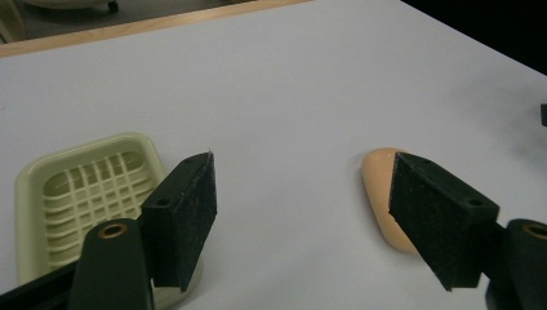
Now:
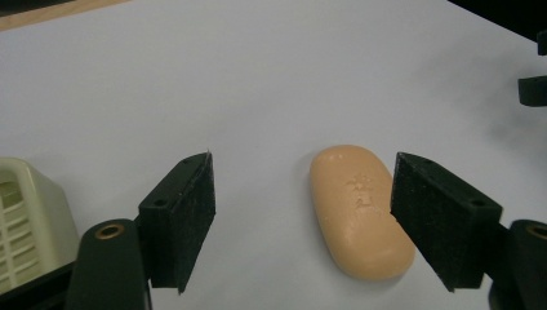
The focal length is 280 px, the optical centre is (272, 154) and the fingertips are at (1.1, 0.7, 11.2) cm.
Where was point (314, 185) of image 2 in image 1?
[366, 176]
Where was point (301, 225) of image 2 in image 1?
[354, 208]
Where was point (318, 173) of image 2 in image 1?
[369, 167]
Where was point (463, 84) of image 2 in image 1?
[489, 109]
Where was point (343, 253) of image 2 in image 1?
[391, 230]
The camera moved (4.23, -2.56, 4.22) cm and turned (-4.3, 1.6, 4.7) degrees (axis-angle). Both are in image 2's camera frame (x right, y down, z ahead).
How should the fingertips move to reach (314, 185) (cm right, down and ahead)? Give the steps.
Match in image 1: (366, 176)
Lens distortion: small
Corrected for the turn = (366, 176) rotated by (4.3, -1.6, -4.7) degrees = (358, 147)
Disparity in x = 358 − 314 = 44 px
Pixels from centre = 358 − 272 = 86 px
Depth = (focal length × move right − pixels from centre × move ahead) / disparity = (280 × 4.23 − 86 × 4.22) / 44 = (1184.4 − 362.92) / 44 = 821.48 / 44 = 18.7 cm
Right of the camera = (x − centre x) × depth / focal length = (314 − 272) × 18.7 / 280 = 2.8 cm
Down from the camera = (y − centre y) × depth / focal length = (185 − 154) × 18.7 / 280 = 2.1 cm
From the fingertips = (right, down, depth) − fingertips = (2.8, 2.1, 18.7) − (1.1, 0.7, 11.2) = (1.7, 1.4, 7.5) cm
Is that point where the fingertips would close? no
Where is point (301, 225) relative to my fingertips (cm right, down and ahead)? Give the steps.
Match in image 1: (354, 208)
Lens distortion: small
Corrected for the turn = (354, 208) rotated by (4.3, -1.6, -4.7) degrees = (348, 180)
Disparity in x = 348 − 301 = 47 px
Pixels from centre = 348 − 272 = 76 px
Depth = (focal length × move right − pixels from centre × move ahead) / disparity = (280 × 4.23 − 76 × 4.22) / 47 = (1184.4 − 320.72) / 47 = 863.68 / 47 = 18.4 cm
Right of the camera = (x − centre x) × depth / focal length = (301 − 272) × 18.4 / 280 = 1.9 cm
Down from the camera = (y − centre y) × depth / focal length = (225 − 154) × 18.4 / 280 = 4.7 cm
From the fingertips = (right, down, depth) − fingertips = (1.9, 4.7, 18.4) − (1.1, 0.7, 11.2) = (0.8, 4.0, 7.2) cm
Is that point where the fingertips would close? no
